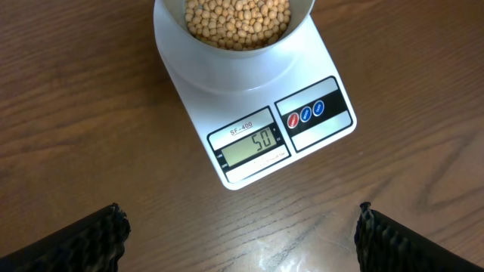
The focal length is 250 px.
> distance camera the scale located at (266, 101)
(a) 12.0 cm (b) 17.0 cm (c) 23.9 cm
(c)
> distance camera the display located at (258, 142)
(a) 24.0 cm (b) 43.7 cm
(a)
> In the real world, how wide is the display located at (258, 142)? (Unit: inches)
0.7 in.
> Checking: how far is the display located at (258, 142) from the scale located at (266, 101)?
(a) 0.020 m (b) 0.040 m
(b)
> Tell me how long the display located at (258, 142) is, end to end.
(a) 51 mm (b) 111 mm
(a)
